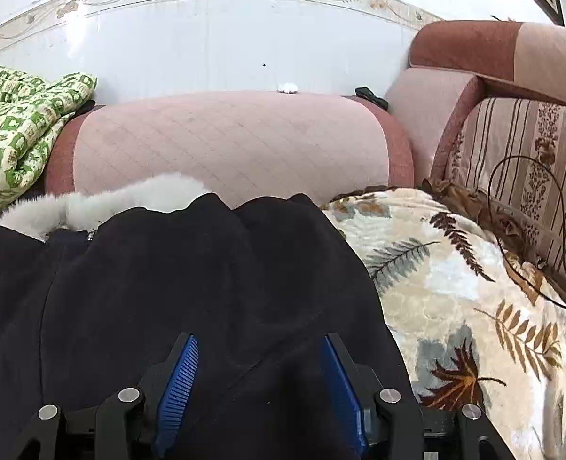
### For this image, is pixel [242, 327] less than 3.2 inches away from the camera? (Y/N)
N

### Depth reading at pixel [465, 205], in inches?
21.4

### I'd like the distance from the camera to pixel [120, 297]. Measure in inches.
5.6

